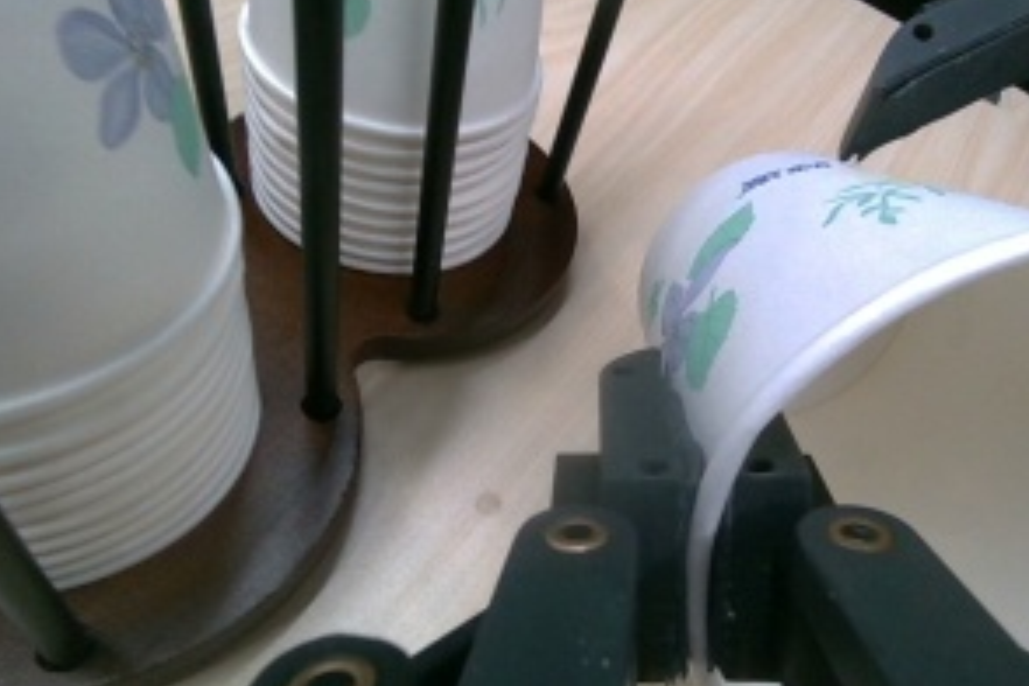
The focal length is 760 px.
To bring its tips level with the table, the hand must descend 0.078 m.
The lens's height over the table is 0.166 m.
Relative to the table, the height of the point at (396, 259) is 0.018 m.
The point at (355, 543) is 0.000 m above the table.
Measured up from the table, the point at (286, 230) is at 0.015 m.
